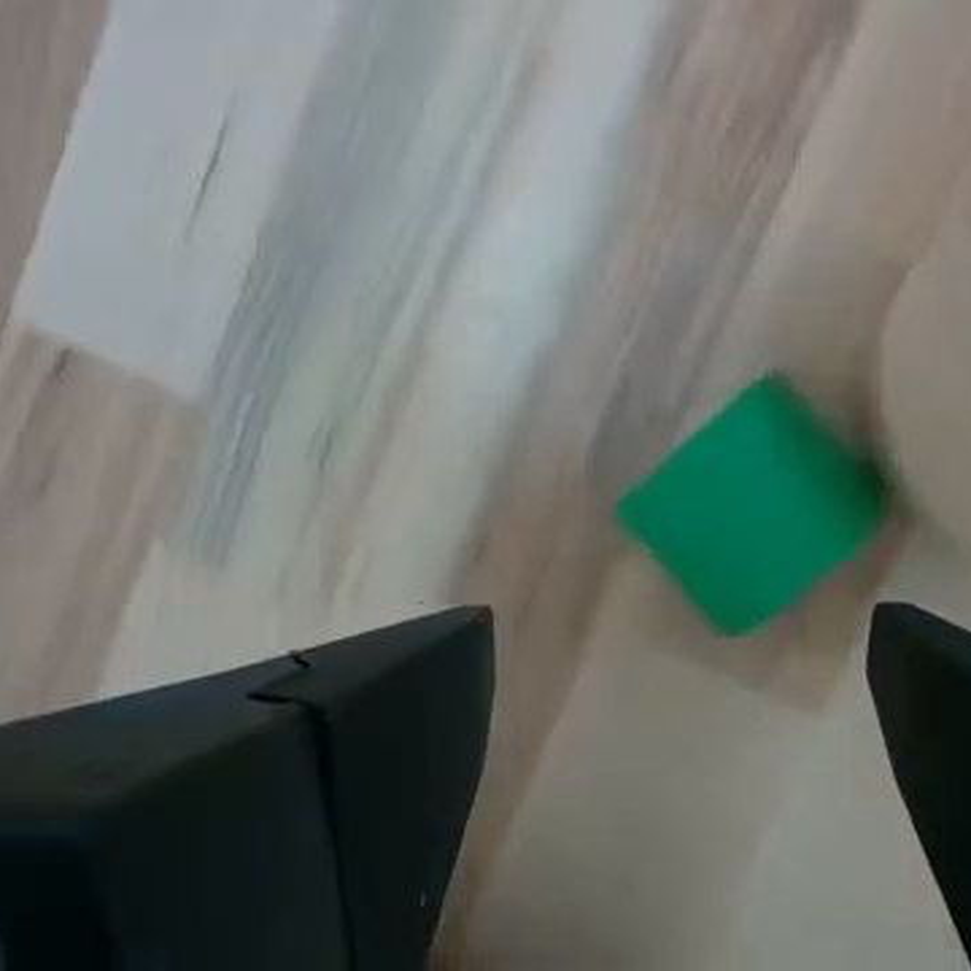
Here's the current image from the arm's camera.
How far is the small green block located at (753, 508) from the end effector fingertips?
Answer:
37mm
